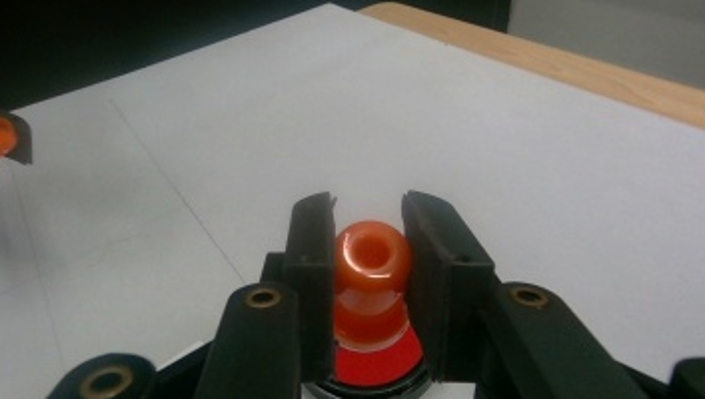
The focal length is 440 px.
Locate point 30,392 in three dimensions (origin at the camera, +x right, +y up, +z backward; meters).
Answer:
(-0.147, -0.088, -0.188)

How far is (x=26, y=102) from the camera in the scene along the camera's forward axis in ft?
1.42

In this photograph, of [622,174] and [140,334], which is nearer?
[140,334]

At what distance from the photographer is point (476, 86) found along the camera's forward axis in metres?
0.37

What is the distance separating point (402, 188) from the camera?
0.906ft

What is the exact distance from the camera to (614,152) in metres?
0.29

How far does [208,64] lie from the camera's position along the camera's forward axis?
0.44 m

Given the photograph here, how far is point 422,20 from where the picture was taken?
1.736 feet

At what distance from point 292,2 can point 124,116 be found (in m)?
0.36

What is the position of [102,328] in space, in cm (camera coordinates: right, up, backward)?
(-12.7, -6.5, -21.2)

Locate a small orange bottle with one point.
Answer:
(372, 274)

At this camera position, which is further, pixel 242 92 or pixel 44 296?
pixel 242 92

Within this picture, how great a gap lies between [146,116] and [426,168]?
0.25 metres

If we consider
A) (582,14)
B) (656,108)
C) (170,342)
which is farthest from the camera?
(582,14)

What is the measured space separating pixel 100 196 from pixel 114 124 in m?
0.10

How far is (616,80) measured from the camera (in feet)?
1.29

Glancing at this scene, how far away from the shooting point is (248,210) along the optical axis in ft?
0.89

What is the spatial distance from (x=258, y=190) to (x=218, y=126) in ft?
0.31
